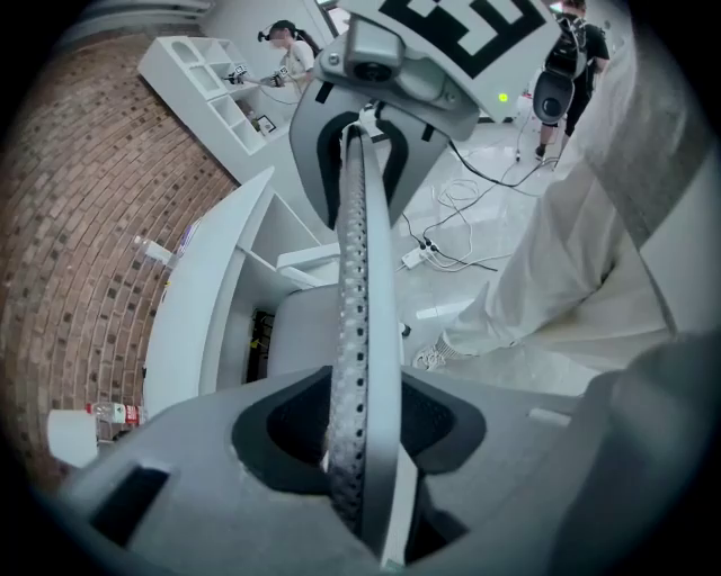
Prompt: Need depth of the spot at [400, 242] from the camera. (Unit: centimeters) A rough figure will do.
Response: Estimated at 107 centimeters.

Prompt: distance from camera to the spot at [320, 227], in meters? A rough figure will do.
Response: I'd estimate 1.43 meters.

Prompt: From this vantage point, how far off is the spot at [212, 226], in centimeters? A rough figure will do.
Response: The camera is 53 centimeters from the spot at [212, 226].

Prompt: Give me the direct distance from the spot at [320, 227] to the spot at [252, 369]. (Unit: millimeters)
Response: It's about 1237 millimeters.

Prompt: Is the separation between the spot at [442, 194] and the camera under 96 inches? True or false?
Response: True

